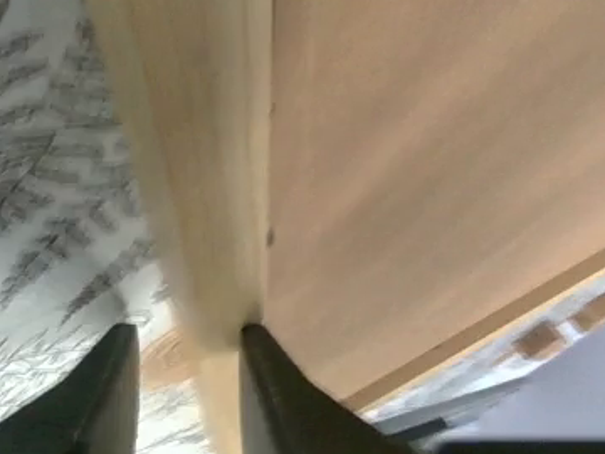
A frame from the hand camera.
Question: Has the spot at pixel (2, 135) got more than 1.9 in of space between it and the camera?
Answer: yes

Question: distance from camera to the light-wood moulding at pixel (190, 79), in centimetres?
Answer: approx. 9.4 cm

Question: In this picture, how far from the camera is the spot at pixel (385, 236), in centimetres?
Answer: approx. 17.8 cm

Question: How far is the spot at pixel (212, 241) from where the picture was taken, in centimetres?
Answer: approx. 12.9 cm

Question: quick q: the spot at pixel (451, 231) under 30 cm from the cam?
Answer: yes

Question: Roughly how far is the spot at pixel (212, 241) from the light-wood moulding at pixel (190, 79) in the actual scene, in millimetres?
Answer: approx. 41 mm

